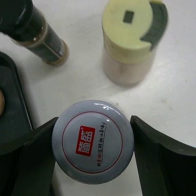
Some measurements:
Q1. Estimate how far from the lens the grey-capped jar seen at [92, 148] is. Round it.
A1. 12 cm

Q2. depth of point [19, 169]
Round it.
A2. 7 cm

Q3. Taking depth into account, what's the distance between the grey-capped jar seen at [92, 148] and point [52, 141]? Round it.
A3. 3 cm

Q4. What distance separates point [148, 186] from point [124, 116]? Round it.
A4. 5 cm

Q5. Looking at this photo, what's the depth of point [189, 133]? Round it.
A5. 20 cm

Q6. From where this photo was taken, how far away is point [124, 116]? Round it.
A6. 12 cm

